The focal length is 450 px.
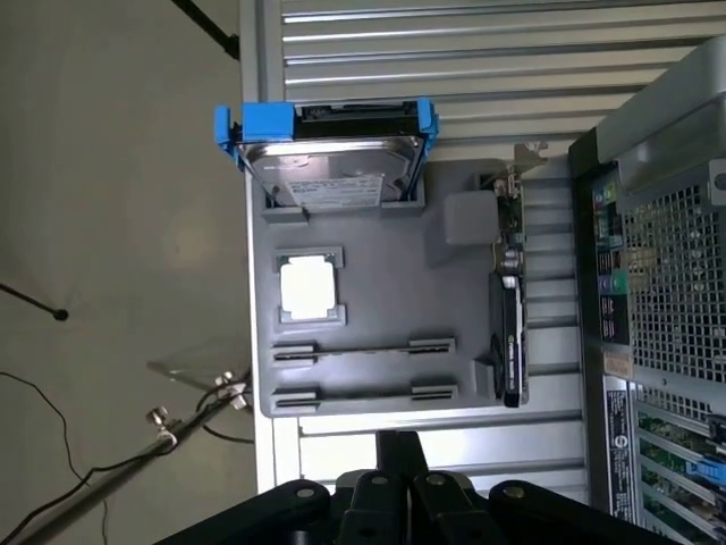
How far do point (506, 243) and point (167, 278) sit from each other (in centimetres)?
113.1

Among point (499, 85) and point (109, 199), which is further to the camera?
point (109, 199)

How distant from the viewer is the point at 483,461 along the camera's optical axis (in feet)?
1.21

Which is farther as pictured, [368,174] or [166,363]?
[166,363]

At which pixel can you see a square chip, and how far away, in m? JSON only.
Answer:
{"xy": [307, 287], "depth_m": 0.360}

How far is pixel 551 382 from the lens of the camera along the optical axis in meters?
0.37

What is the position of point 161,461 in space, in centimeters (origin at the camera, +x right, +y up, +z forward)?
(-54.5, -50.0, 120.5)

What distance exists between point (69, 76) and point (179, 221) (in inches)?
21.88

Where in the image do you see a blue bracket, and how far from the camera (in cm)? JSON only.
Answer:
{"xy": [268, 120], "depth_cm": 22.6}

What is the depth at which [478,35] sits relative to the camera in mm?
393

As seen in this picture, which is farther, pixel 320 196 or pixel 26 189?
pixel 26 189

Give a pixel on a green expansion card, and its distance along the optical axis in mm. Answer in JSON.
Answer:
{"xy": [508, 285], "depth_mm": 299}

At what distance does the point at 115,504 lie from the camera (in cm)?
120.1

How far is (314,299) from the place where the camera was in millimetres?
359

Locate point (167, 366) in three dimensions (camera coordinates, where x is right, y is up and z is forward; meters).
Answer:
(-0.532, -0.242, 1.214)

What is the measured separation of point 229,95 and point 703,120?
126.2cm

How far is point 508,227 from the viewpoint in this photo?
0.30 meters

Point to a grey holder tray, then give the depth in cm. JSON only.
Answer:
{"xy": [376, 274], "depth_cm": 37.4}

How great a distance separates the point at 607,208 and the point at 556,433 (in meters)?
0.19

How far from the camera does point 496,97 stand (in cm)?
38.9

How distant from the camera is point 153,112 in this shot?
1.28 meters
